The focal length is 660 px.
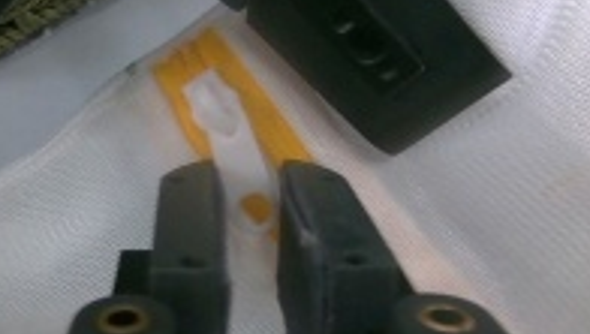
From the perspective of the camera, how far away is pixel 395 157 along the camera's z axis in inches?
6.30

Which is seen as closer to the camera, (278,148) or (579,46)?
(278,148)

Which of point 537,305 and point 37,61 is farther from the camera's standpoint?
point 37,61

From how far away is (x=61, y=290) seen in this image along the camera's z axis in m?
0.151

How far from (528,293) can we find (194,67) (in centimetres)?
8.8

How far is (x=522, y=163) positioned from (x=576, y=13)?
0.141ft

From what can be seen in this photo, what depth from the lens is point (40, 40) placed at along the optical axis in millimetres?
209

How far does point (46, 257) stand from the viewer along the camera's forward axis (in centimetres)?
14.9

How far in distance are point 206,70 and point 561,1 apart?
91mm

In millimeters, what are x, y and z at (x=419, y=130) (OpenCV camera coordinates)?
(27, -8, 153)

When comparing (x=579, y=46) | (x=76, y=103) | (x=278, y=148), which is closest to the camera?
(x=278, y=148)

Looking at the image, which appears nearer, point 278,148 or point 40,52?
point 278,148

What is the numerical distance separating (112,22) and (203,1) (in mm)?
31

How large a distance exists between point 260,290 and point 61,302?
48 millimetres

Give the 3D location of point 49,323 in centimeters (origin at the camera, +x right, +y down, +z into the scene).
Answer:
(-6.0, 3.8, 15.2)

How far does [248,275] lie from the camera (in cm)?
14.8

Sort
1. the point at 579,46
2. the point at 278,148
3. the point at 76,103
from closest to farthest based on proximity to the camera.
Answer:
the point at 278,148, the point at 579,46, the point at 76,103

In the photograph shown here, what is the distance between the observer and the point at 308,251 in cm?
8.4

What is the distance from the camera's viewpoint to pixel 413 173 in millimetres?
160

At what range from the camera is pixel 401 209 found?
158 mm

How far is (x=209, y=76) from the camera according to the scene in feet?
0.478

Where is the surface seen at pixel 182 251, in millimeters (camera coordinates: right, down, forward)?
(-14, 10, 79)

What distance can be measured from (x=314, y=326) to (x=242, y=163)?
0.220 ft
